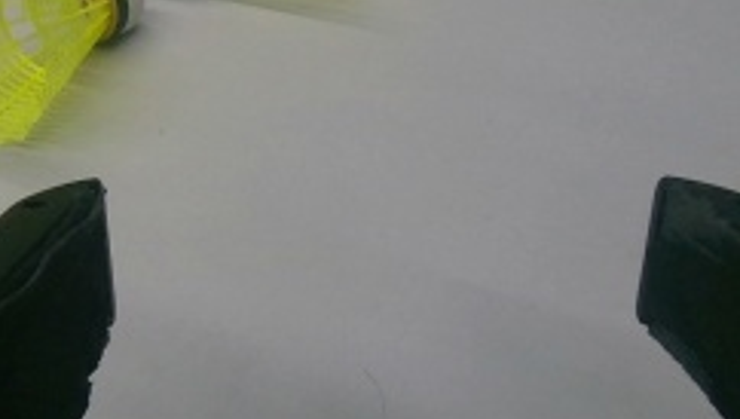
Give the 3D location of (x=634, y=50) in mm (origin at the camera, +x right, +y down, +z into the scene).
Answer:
(94, -57, 242)

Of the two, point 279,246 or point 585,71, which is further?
point 585,71

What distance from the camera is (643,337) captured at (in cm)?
15.7

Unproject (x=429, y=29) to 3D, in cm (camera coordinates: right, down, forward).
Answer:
(2.2, -6.8, 24.8)

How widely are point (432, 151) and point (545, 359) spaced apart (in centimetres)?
7.2

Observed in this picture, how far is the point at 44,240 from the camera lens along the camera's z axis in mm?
75

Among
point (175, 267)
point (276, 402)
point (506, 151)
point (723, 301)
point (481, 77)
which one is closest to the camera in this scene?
point (723, 301)

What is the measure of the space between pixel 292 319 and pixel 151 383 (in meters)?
0.03

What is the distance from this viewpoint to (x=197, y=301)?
15.8cm

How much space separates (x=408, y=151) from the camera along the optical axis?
0.20 meters

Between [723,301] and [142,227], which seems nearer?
[723,301]

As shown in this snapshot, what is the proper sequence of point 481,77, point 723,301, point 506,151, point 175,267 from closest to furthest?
point 723,301 → point 175,267 → point 506,151 → point 481,77

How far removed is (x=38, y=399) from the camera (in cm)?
7.0

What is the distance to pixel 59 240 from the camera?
0.08 meters

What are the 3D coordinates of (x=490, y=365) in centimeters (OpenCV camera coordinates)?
(2.6, 3.4, 15.0)

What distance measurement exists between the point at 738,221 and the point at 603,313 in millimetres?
80

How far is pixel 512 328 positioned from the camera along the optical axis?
0.513 ft

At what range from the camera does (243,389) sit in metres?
0.14

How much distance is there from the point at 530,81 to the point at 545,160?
0.132ft

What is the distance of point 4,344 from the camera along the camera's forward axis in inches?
2.50

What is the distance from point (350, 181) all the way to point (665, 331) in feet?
0.34

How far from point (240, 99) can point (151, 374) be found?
101mm
